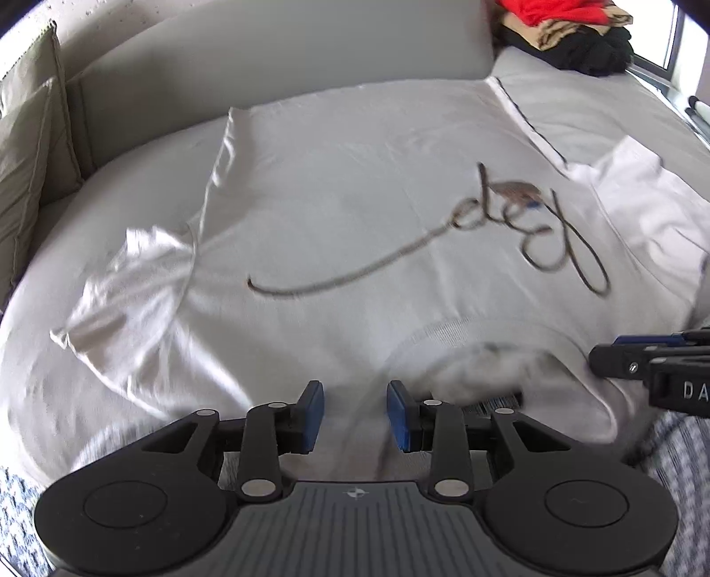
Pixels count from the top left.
The z-distance from the camera to the white T-shirt located at [355, 200] is 27 centimetres.
The z-distance from the camera to the spot at pixel [582, 339] is 16 centimetres.
The z-distance from the camera to the spot at pixel [509, 444] is 7 centimetres.
The z-distance from the camera to the spot at pixel [147, 192] is 35 centimetres.
The z-distance from the camera to the spot at pixel [466, 238] is 22 centimetres.
The z-distance from the camera to the spot at pixel [309, 510] is 5 centimetres.
